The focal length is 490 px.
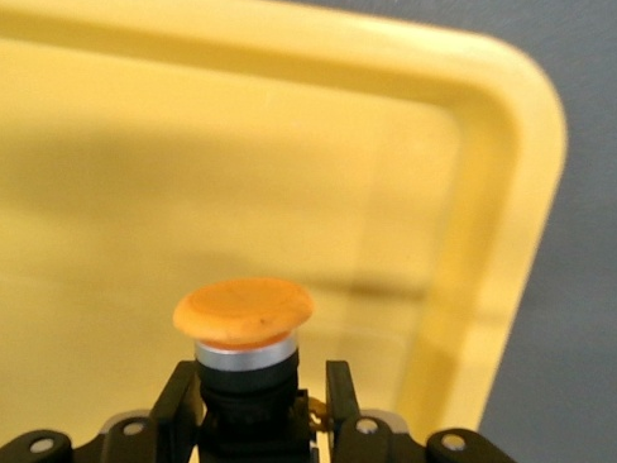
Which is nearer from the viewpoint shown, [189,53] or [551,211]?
[189,53]

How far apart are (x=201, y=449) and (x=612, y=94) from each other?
0.186m

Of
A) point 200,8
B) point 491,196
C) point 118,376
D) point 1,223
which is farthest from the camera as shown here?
point 118,376

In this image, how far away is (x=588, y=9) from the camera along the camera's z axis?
0.174m

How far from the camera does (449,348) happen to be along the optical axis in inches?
7.61

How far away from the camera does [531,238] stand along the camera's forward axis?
17.0cm

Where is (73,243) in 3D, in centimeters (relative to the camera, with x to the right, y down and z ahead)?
(-9.7, 0.5, 19.7)

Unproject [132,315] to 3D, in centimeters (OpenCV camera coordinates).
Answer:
(-7.6, 3.6, 20.8)

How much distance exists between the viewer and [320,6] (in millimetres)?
172

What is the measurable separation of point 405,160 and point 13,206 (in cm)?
15.7

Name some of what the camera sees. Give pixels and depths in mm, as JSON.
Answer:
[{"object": "yellow button", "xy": [244, 306], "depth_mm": 136}]

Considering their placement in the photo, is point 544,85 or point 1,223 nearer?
point 544,85

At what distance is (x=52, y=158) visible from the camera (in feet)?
0.608

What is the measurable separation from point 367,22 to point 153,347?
158 mm

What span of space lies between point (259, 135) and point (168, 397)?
99 mm

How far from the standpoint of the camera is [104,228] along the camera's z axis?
0.640 feet

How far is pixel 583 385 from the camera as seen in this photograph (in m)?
0.224

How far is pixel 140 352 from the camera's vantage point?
0.703ft
